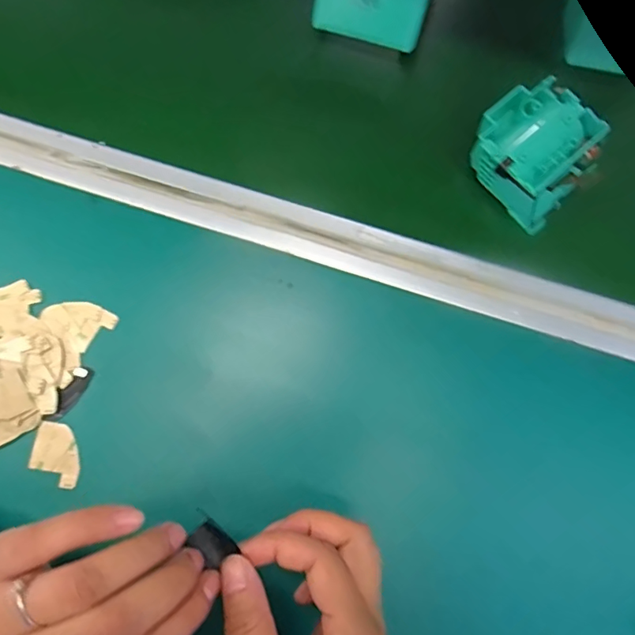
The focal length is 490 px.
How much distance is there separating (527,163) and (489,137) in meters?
0.031

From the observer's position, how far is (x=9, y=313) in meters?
0.322

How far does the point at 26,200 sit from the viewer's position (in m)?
0.358

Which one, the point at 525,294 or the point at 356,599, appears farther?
the point at 525,294

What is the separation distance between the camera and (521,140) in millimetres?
335

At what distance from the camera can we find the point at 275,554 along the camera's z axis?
0.228 meters

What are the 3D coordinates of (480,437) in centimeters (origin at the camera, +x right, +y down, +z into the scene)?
(14.4, 10.6, 43.0)

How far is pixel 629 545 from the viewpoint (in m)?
0.336

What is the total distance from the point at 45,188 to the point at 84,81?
252 millimetres

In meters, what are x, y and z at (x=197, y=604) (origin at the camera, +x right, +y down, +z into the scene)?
(-0.052, 0.123, 0.209)

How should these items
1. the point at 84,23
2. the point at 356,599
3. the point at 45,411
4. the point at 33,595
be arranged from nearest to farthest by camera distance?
the point at 33,595 → the point at 356,599 → the point at 45,411 → the point at 84,23

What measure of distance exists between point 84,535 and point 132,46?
50.6 cm

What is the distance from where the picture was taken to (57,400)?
31.3 centimetres

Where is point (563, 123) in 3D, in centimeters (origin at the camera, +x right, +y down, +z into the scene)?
(16.6, -13.1, 32.8)

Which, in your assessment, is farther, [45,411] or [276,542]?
[45,411]

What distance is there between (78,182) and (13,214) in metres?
0.060

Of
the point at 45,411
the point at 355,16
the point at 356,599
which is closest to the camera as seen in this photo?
the point at 356,599

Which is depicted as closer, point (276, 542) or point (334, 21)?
point (276, 542)

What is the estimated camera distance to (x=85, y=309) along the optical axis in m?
0.325

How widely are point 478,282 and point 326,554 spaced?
206 millimetres

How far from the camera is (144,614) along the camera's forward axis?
0.607 feet

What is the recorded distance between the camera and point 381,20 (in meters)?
0.347

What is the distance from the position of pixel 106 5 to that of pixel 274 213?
1.045 ft
